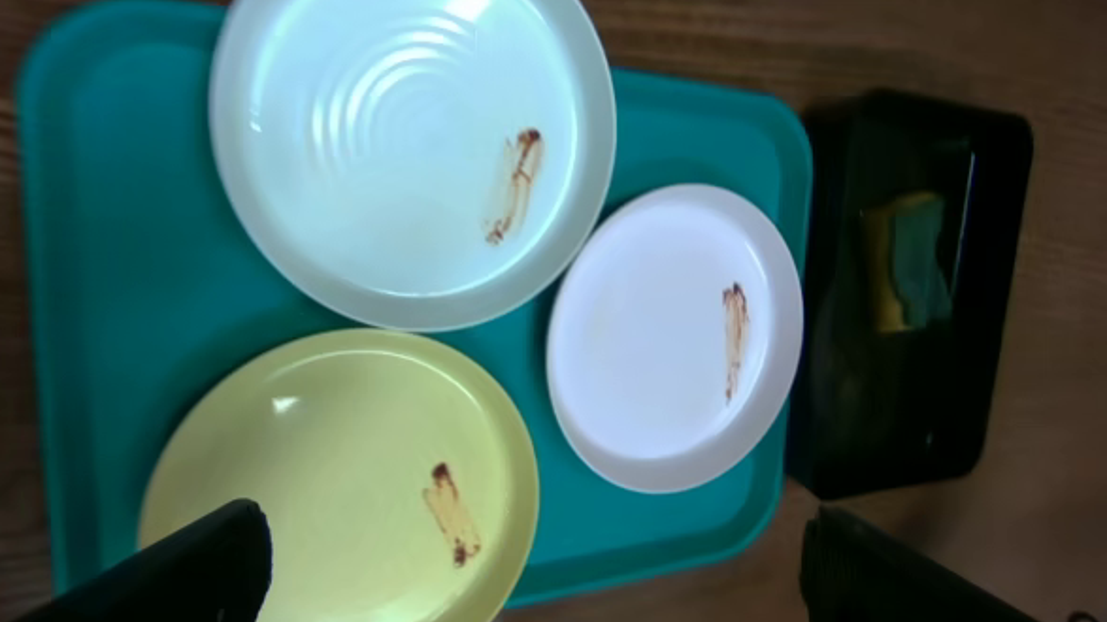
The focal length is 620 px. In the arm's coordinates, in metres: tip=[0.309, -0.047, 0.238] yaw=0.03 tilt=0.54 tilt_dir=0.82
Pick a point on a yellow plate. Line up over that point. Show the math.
Yellow plate: pixel (336, 485)
Spot straight below the gripper: (358, 349)
Error right in the image ≈ -0.010 m
Error up in the image ≈ -0.070 m
Image right, in the arm's axes = (cos(yaw), sin(yaw)) = (cos(0.03), sin(0.03)) = (1.000, 0.030)
Image up, in the arm's axes = (-sin(yaw), cos(yaw)) = (-0.030, 1.000)
Move = error right × image right + error up × image up = -0.010 × (1.000, 0.030) + (-0.070) × (-0.030, 1.000) = (-0.008, -0.070) m
Target = tip + move = (0.309, -0.047) + (-0.008, -0.070) = (0.301, -0.117) m
Distance to move = √((-0.008)² + (-0.070)²) = 0.070 m
Lined up before moving (within 0.02 m)? 0.070 ≥ 0.02, so no
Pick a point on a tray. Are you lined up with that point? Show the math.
Tray: pixel (91, 259)
Spot straight below the gripper: (358, 349)
Error right in the image ≈ -0.109 m
Error up in the image ≈ 0.042 m
Image right, in the arm's axes = (cos(yaw), sin(yaw)) = (cos(0.03), sin(0.03)) = (1.000, 0.030)
Image up, in the arm's axes = (-sin(yaw), cos(yaw)) = (-0.030, 1.000)
Move = error right × image right + error up × image up = -0.109 × (1.000, 0.030) + 0.042 × (-0.030, 1.000) = (-0.110, 0.039) m
Target = tip + move = (0.309, -0.047) + (-0.110, 0.039) = (0.199, -0.008) m
Distance to move = √((-0.110)² + 0.039²) = 0.117 m
Lined up (within 0.02 m)? 0.117 ≥ 0.02, so no
